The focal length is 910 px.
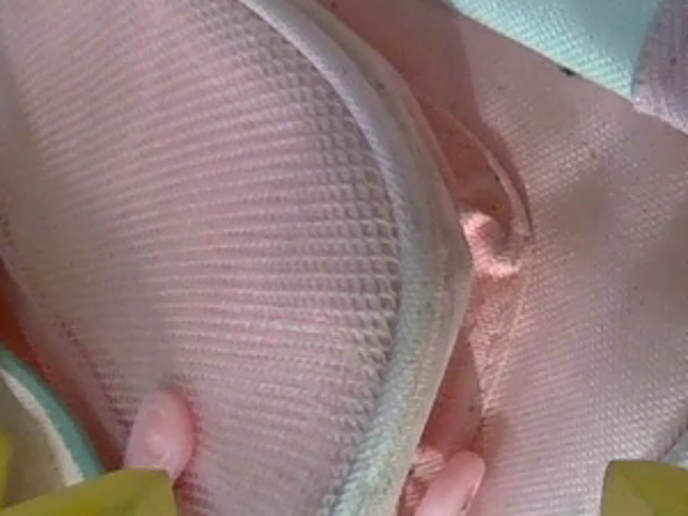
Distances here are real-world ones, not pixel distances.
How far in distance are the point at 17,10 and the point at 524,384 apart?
136 millimetres

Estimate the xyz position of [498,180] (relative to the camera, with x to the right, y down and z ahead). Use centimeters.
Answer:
(2.3, -1.1, 13.2)

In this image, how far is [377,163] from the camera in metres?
0.115

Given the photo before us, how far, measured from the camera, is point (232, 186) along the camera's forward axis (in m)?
0.140

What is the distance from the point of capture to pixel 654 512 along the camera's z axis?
7.8 centimetres

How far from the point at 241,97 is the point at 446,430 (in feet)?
0.191

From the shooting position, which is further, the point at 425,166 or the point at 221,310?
the point at 221,310

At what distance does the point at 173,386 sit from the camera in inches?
6.21

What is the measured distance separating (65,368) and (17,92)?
62 mm

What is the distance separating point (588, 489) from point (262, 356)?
0.049 meters

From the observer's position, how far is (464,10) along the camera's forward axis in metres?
0.126

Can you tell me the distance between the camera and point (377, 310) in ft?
0.383

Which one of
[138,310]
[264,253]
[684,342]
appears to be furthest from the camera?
[138,310]

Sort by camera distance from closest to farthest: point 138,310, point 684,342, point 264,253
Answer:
point 684,342
point 264,253
point 138,310

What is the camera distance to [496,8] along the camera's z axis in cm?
11.9

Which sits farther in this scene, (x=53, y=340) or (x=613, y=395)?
(x=53, y=340)

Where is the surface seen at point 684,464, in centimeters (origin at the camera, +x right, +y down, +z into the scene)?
(4.2, 2.5, 11.2)

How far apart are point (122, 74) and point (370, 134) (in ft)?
0.216

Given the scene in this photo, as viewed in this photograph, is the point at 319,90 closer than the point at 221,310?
Yes

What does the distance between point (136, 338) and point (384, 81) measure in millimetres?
73

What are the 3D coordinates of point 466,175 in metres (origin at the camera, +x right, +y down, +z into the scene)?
(0.018, -0.012, 0.131)

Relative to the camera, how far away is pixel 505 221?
0.131 m

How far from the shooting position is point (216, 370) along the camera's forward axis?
147mm
